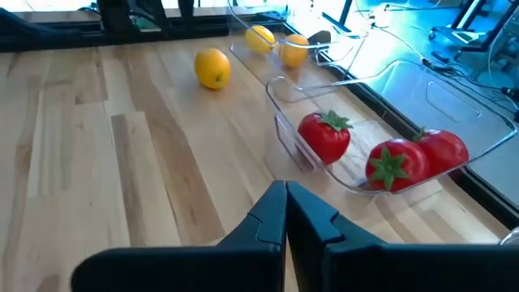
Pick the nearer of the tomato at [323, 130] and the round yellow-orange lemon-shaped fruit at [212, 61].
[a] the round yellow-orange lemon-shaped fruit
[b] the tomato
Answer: [b] the tomato
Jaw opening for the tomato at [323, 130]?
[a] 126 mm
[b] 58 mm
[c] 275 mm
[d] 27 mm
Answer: [b] 58 mm
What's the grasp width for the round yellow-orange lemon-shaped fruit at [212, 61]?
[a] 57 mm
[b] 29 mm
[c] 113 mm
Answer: [a] 57 mm
